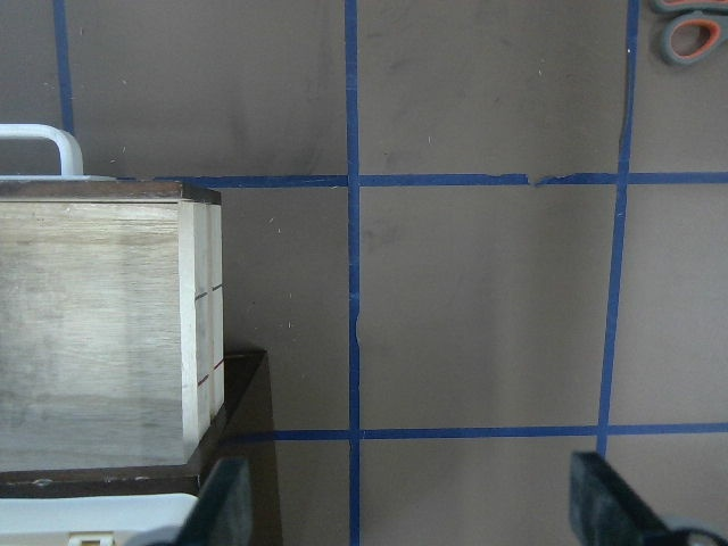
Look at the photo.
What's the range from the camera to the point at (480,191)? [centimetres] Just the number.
46.6
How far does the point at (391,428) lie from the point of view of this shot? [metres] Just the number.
0.503
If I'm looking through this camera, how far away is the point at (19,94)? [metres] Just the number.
0.447
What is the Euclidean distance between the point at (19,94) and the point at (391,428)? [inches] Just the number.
17.4
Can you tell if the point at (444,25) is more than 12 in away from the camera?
yes
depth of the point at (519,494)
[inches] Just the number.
20.4
